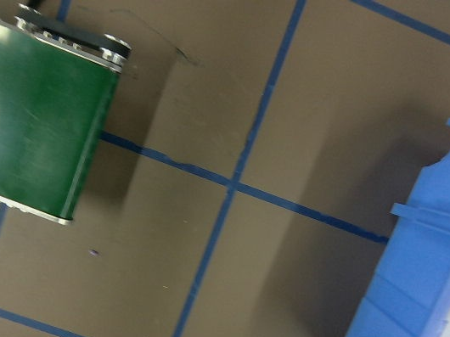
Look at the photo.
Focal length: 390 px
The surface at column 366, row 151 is 0.00 m above the table.
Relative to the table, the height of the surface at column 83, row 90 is 0.07 m.
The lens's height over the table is 0.45 m.
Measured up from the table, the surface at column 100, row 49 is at 0.07 m.
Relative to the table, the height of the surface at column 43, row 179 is 0.07 m.
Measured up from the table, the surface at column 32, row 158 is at 0.07 m.
